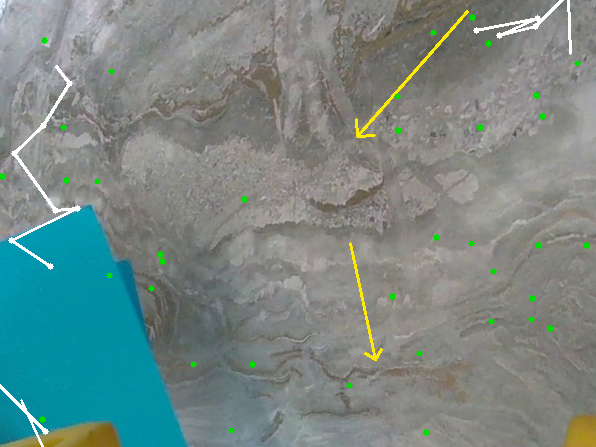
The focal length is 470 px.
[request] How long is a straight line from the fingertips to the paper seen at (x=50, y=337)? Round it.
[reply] The gap from the gripper tips to the paper seen at (x=50, y=337) is around 15 centimetres.
